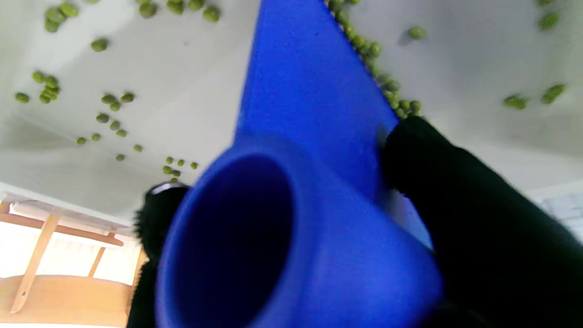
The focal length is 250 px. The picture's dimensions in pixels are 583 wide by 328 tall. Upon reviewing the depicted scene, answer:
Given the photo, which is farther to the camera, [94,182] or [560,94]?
[94,182]

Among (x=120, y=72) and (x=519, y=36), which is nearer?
(x=519, y=36)

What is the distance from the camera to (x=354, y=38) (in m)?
0.096

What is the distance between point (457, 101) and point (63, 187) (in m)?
0.250

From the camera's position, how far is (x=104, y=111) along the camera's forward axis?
0.147 metres

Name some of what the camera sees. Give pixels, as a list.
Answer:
- scraper (314, 104)

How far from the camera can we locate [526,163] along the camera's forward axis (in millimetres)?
168

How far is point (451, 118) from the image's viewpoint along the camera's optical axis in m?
0.136

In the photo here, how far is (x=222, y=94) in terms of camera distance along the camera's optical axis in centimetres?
13.1

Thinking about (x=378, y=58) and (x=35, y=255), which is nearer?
(x=378, y=58)

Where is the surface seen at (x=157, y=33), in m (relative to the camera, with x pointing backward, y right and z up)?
(-0.104, -0.054, 0.056)

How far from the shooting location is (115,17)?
0.100 metres

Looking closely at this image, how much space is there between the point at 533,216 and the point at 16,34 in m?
0.199

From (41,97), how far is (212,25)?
0.374 ft

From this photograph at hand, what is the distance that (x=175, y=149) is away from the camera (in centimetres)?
17.6

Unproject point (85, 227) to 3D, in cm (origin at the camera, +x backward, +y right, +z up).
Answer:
(-34.8, -28.3, -8.6)

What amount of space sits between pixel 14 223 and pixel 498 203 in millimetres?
458

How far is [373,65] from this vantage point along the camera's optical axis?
10.9cm
